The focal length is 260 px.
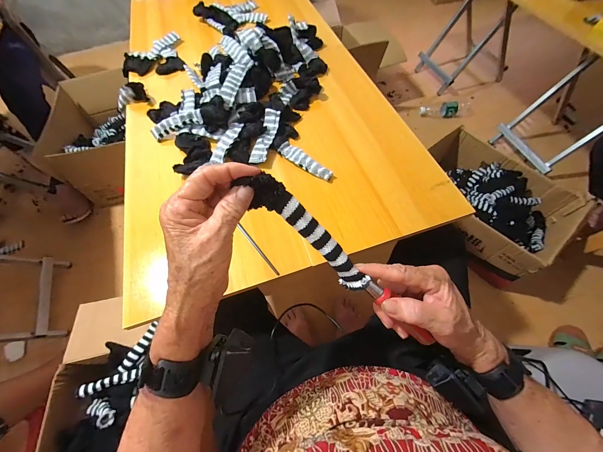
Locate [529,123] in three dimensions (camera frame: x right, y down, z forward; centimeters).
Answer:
(113.7, -51.3, 129.2)

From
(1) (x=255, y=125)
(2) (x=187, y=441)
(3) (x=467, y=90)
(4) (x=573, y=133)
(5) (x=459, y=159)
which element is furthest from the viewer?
(3) (x=467, y=90)

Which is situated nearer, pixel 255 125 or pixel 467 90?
pixel 255 125

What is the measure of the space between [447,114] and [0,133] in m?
2.025

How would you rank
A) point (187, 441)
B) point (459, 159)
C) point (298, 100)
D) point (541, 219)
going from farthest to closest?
point (459, 159) → point (541, 219) → point (298, 100) → point (187, 441)

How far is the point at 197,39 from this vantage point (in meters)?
0.791

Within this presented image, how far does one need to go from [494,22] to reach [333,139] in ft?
3.775

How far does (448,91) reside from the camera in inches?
56.44

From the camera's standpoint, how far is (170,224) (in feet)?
0.675

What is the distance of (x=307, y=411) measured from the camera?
0.308 meters

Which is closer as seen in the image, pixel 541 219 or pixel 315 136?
pixel 315 136

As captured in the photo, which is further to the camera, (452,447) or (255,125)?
(255,125)

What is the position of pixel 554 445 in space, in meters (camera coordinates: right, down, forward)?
(0.260, 0.225, 0.266)

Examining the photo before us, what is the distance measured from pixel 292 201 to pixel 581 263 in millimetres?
1168

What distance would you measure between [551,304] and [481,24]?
123.7 cm

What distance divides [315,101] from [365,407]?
1.950 feet

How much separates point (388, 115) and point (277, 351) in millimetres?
537

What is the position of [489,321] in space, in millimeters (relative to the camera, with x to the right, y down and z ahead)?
(635, 322, 874)

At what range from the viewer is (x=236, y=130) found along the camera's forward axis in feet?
1.754

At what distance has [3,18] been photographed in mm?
1022

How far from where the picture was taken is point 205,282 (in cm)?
20.8

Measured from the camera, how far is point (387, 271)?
25.9 centimetres

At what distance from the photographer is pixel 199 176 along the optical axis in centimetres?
21.1
